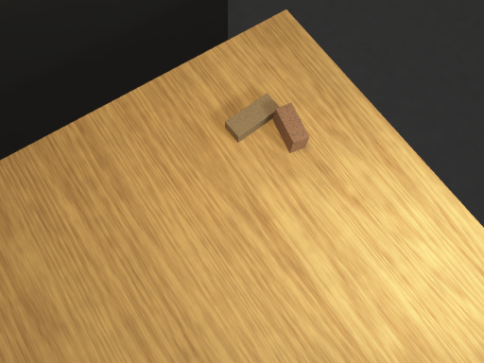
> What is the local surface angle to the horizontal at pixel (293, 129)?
1 degree.
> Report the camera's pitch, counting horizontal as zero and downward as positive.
69 degrees.
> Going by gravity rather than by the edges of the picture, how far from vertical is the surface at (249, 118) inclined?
90 degrees.
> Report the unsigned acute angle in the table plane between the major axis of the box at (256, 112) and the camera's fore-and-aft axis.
47 degrees.
